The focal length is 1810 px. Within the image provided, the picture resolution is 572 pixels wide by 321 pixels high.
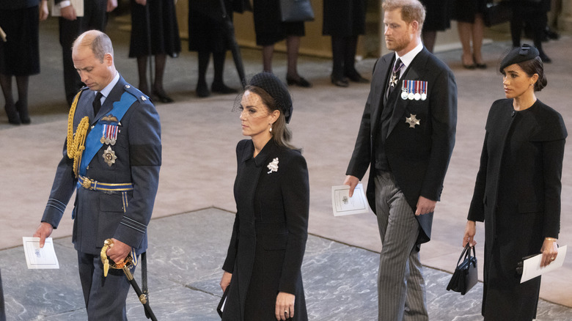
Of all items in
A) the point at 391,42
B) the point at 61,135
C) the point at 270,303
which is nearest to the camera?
the point at 270,303

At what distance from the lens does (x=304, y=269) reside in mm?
11680

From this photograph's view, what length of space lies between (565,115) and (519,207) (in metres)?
12.1

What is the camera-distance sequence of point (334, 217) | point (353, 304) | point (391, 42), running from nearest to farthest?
1. point (391, 42)
2. point (353, 304)
3. point (334, 217)

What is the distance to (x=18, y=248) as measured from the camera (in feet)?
40.1

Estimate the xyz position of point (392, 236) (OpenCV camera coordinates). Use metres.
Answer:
(0.51, 0.36, 8.70)

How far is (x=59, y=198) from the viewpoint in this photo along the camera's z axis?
8.24 meters

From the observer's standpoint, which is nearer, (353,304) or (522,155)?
(522,155)

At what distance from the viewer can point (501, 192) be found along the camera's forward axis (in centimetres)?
831

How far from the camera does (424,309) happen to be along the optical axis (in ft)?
29.8

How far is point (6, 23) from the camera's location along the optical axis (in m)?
18.8

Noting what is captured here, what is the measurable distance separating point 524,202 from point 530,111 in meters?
0.41

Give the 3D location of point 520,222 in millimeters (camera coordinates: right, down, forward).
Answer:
(1066, 282, 8242)

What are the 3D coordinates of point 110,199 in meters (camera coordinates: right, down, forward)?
(-0.76, 0.17, 7.89)

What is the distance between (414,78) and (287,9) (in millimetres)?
13677

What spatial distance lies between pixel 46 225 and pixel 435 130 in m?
1.88

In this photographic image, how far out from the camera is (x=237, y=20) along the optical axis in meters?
30.4

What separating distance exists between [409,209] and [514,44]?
18505mm

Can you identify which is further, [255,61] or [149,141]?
[255,61]

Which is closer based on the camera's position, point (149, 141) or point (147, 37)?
point (149, 141)

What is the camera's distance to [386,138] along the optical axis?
8719mm

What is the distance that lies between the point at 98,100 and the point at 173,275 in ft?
11.5

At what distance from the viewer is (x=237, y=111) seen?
67.8ft
